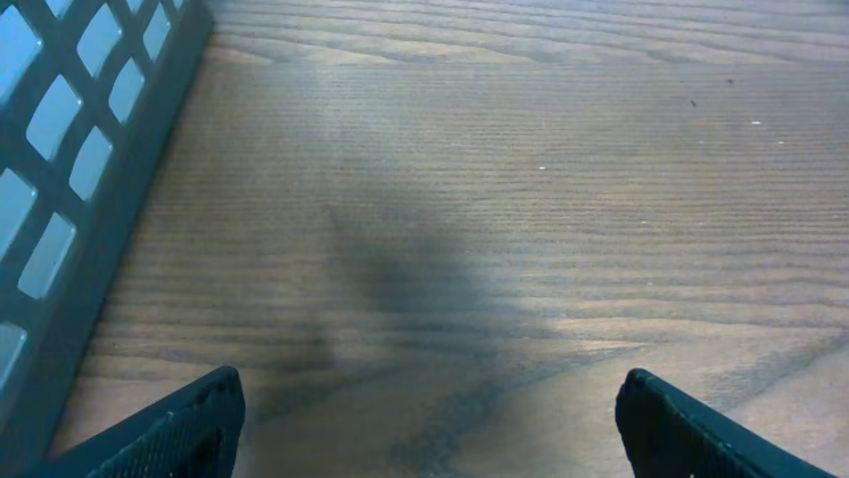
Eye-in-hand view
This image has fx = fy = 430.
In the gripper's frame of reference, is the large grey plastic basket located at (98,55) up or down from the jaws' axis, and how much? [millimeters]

up by 65

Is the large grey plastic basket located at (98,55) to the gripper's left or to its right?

left

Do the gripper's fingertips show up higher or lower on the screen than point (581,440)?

higher

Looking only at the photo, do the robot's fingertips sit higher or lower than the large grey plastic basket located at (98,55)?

lower

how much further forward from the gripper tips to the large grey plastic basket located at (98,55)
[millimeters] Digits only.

88

